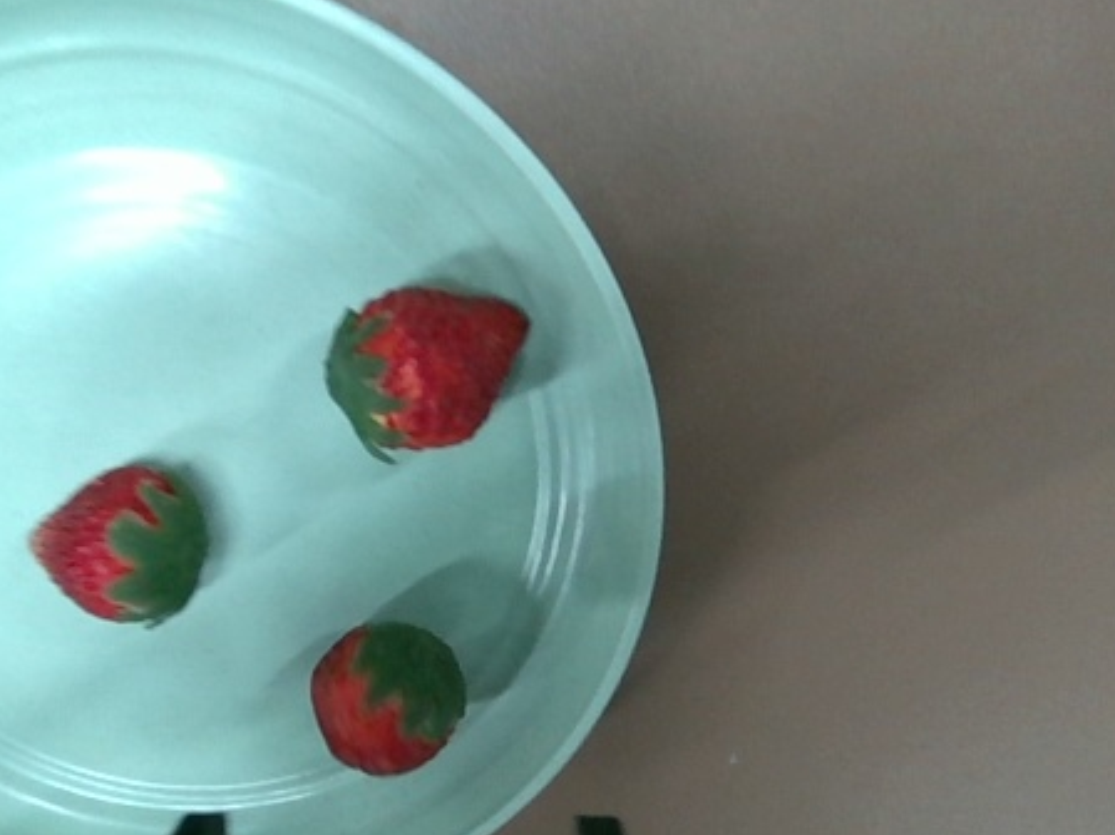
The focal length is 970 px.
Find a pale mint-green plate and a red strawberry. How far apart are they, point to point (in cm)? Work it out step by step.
Pale mint-green plate: at (23, 219), depth: about 18.0 cm
Red strawberry: at (420, 361), depth: about 16.3 cm
Gap in the image plane: about 8.1 cm
Depth gap = 18.0 - 16.3 = 1.7 cm
Straight-line distance = sqrt(gap in the image plane^2 + depth gap^2) = sqrt(8.1^2 + 1.7^2) = 8.3 cm
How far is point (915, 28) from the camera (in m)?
0.179
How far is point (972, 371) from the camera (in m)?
0.203
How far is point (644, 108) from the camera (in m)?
0.182
